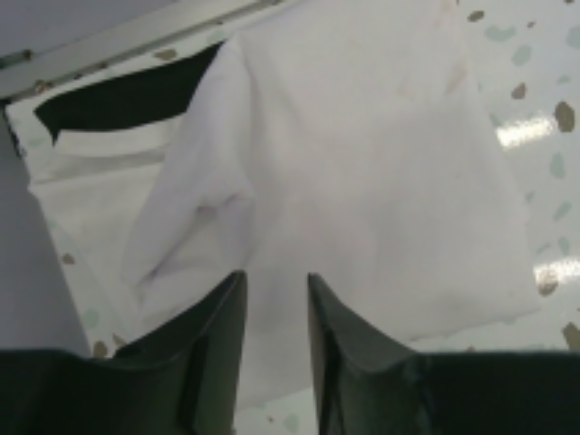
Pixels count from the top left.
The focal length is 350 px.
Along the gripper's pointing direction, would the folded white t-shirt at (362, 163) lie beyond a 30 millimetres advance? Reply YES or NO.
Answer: YES
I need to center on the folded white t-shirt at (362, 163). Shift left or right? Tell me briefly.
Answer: Going by the photo, right.
